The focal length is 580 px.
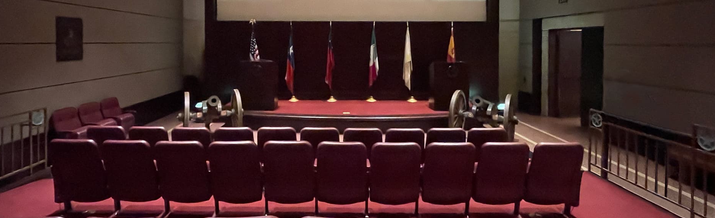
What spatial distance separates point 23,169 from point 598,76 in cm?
835

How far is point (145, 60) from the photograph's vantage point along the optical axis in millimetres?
9999

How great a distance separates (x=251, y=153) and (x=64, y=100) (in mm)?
4220

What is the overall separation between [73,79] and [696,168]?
24.5 ft

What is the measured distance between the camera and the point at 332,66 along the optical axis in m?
10.8

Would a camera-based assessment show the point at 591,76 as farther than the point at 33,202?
Yes

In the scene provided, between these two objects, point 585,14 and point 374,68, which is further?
point 374,68

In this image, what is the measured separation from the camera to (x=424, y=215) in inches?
173

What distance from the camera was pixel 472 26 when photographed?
11.3m

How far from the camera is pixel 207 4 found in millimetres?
11246

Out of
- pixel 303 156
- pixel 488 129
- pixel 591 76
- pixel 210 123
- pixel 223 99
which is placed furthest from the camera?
pixel 223 99

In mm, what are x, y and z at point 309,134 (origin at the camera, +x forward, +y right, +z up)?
(5092, -424, -228)

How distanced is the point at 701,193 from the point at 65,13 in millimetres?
7396

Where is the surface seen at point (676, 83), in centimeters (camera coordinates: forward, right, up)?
(660, 364, 29)

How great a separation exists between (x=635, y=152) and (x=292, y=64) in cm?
667

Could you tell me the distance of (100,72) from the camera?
828 centimetres

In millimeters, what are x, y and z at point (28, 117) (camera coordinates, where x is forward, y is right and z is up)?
(6035, -3456, -90)

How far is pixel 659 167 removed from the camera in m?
6.76

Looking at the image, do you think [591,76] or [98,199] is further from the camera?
[591,76]

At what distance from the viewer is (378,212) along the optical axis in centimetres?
450

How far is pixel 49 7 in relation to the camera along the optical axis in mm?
6773

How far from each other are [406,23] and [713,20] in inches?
239

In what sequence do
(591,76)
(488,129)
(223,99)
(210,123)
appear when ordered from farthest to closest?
1. (223,99)
2. (591,76)
3. (210,123)
4. (488,129)
